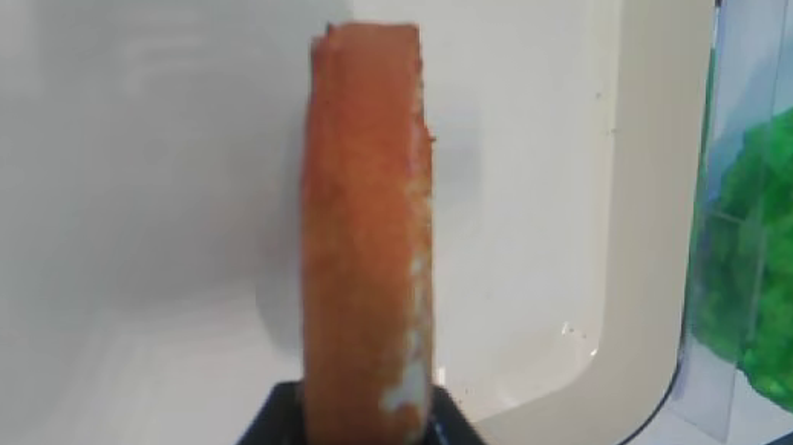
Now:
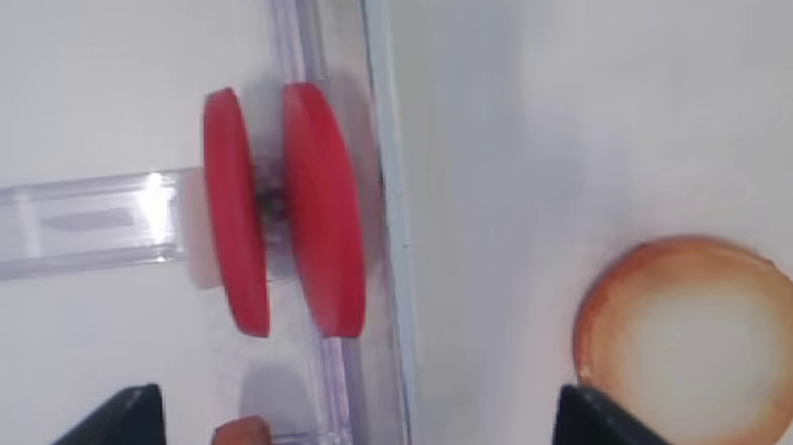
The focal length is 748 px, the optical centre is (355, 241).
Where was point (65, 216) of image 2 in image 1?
out of view
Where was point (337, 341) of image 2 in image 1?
out of view
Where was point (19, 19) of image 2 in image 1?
out of view
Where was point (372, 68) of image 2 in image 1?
out of view
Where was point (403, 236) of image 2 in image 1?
out of view
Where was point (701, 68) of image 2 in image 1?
out of view
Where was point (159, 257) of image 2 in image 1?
out of view
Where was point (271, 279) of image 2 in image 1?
out of view
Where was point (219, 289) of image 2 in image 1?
out of view
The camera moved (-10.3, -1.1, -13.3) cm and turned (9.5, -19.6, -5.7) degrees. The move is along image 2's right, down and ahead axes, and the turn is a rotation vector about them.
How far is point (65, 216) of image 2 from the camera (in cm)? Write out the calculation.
Match in image 1: out of view, so can't triangulate
Depth by eye ≈ 28.6 cm
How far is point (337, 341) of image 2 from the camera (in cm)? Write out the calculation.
Match in image 1: out of view, so can't triangulate
Depth by eye ≈ 30.5 cm
